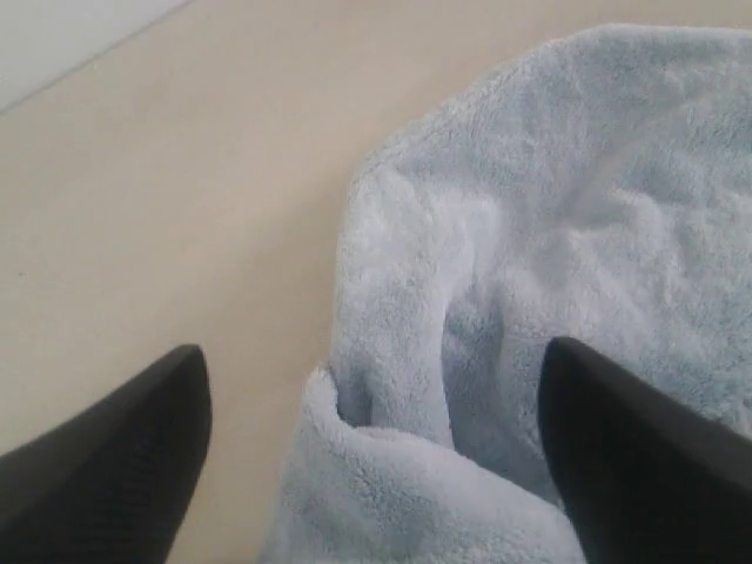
1. distance left right from fingers to the towel at pixel (570, 199)?
Right 9.1 centimeters.
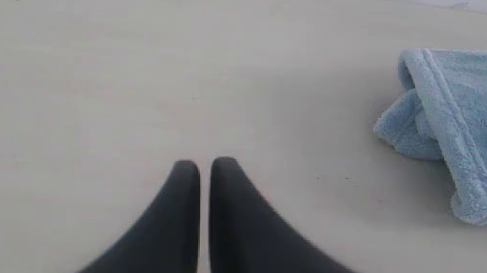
2. distance left right from fingers to the towel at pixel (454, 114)?
Right 17.5 centimeters.
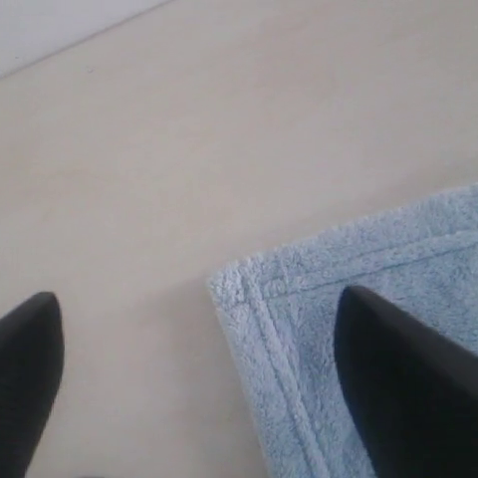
3. distance left right from fingers to the towel at pixel (440, 256)?
Right 10.0 centimeters.
